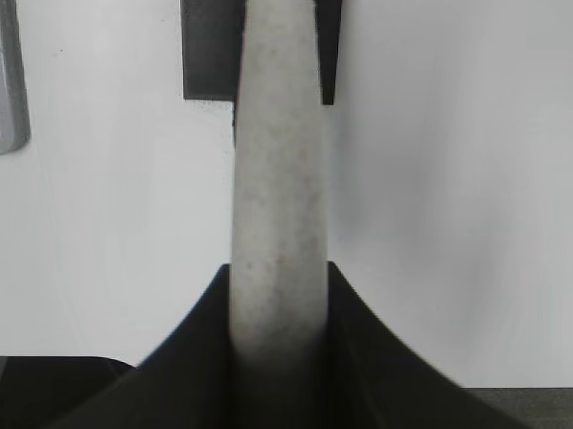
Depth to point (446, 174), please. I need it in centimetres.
27.2
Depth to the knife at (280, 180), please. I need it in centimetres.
8.1
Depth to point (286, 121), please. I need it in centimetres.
8.2
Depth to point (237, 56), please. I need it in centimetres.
23.4
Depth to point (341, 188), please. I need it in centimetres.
27.0
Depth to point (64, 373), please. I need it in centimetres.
29.9
